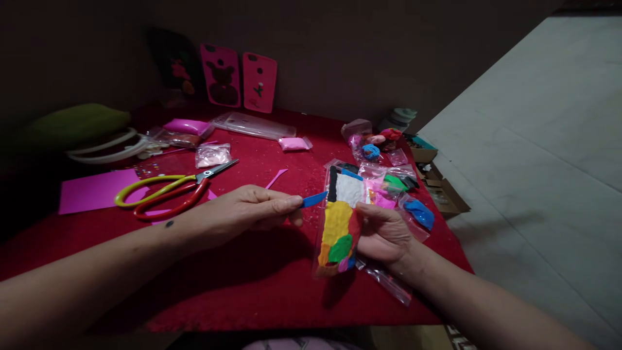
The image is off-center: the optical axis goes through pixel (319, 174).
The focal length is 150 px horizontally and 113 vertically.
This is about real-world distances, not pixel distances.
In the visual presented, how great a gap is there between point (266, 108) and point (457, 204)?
1628mm

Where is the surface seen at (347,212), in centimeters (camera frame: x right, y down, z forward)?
(3.3, 5.9, 17.9)

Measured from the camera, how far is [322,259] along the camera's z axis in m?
0.138

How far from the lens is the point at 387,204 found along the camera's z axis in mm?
283

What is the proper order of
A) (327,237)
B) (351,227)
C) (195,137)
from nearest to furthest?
(327,237), (351,227), (195,137)

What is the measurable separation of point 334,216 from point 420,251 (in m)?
0.131

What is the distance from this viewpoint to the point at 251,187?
0.160 metres

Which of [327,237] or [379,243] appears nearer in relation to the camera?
[327,237]

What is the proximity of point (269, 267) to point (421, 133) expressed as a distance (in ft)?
6.621

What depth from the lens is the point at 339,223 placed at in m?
0.165

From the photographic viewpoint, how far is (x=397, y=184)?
30.5cm

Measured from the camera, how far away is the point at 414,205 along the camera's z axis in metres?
0.292

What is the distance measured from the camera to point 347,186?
7.70 inches

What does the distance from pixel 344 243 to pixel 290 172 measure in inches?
7.67

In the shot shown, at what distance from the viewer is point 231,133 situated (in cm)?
35.3

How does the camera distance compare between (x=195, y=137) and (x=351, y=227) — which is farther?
(x=195, y=137)

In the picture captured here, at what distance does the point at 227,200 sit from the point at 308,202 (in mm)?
75

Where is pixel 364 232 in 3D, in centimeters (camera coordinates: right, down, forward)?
(6.0, 10.3, 20.6)

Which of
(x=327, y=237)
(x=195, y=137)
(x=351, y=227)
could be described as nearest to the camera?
(x=327, y=237)

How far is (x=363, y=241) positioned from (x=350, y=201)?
7.2 cm

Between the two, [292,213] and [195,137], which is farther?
[195,137]

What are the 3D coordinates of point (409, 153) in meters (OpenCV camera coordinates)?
(0.289, -0.090, 0.494)

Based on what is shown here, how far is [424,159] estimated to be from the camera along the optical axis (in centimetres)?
147.1
